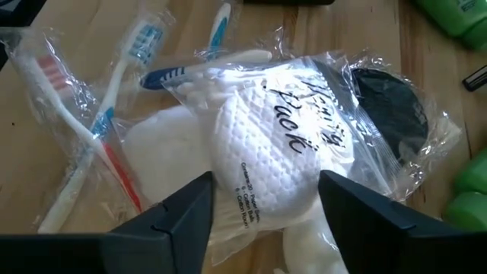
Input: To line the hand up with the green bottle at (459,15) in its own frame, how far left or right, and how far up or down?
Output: right 15.2 cm, then up 7.7 cm
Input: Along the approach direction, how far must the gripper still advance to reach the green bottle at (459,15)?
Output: 11.4 cm
